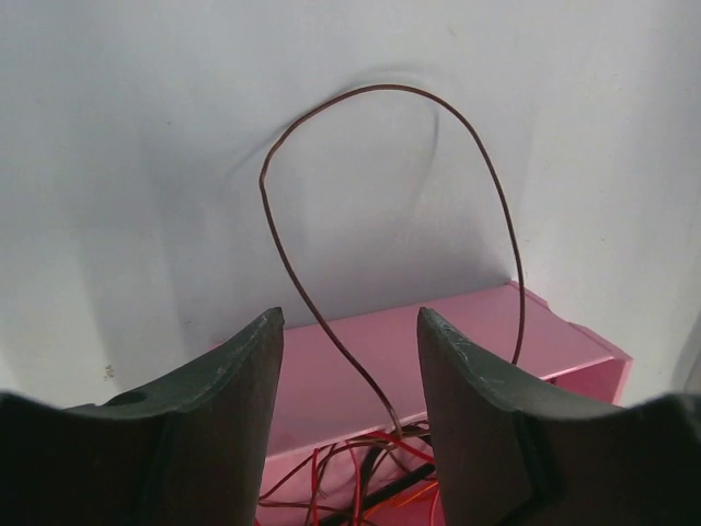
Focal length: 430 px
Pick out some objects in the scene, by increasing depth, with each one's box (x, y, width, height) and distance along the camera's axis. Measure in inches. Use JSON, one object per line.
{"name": "black cable", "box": [348, 446, 36, 80], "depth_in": 9.8}
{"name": "black cable", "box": [320, 464, 115, 62], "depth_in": 10.3}

